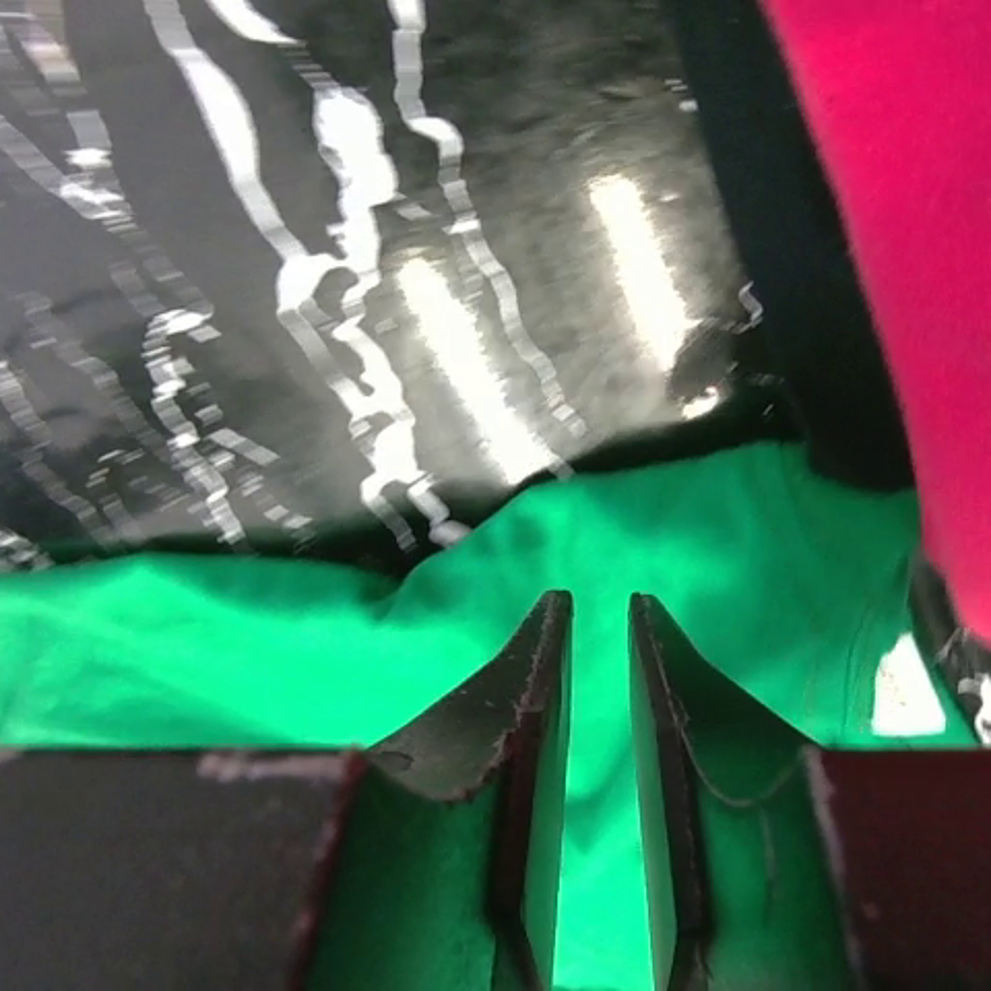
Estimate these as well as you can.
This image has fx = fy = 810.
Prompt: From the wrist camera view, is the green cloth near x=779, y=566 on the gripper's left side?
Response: No

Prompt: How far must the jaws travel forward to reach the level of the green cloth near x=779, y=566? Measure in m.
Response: Roughly 0.014 m

